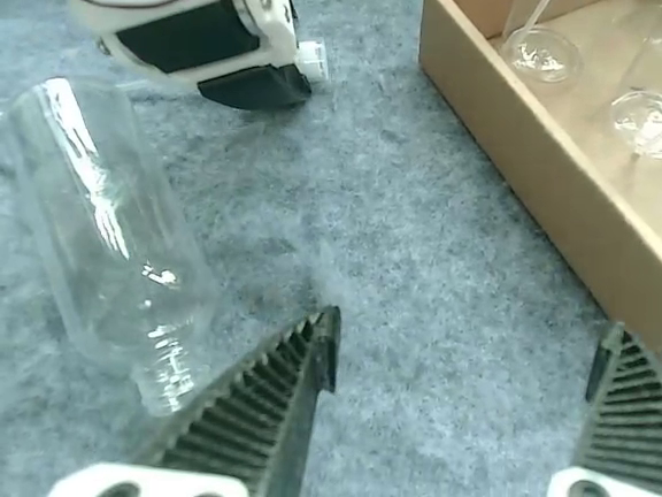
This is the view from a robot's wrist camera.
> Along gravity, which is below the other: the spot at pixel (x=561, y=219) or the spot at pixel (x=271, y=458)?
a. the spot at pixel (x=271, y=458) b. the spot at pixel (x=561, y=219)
b. the spot at pixel (x=561, y=219)
